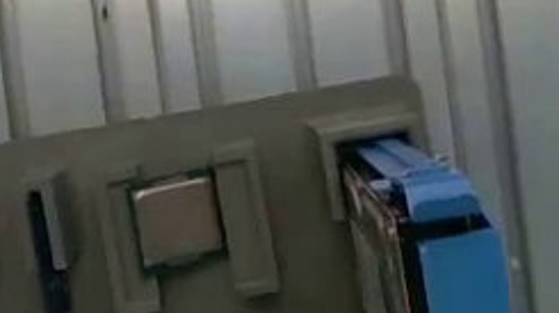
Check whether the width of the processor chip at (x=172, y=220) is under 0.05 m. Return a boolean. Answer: True
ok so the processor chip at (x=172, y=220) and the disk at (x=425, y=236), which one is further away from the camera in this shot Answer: processor chip
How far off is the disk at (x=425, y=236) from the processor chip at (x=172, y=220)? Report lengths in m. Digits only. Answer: 0.161
